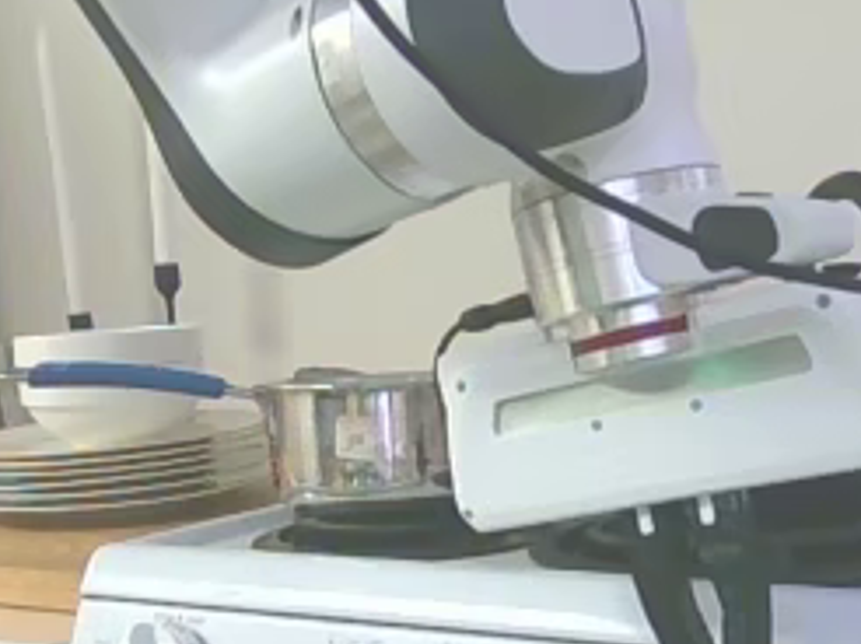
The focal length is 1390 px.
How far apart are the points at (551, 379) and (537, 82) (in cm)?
15.1
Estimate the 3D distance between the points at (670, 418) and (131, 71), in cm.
24.1
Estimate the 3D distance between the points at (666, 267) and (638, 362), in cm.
4.9
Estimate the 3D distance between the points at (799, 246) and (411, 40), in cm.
15.6
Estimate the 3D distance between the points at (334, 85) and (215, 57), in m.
0.07
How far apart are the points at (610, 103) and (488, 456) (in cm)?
17.2
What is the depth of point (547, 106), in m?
0.45
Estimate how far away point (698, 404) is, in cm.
53.7
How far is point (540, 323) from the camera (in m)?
0.55
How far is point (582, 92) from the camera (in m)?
0.46
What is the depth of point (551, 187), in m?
0.53
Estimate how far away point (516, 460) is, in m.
0.58
